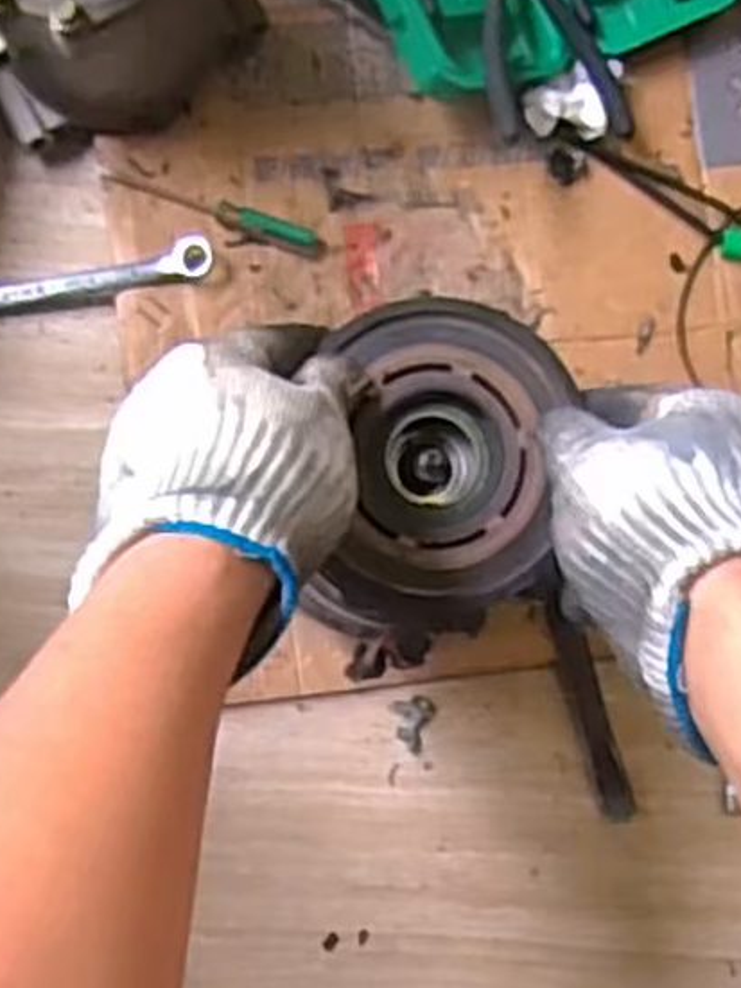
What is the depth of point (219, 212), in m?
0.688
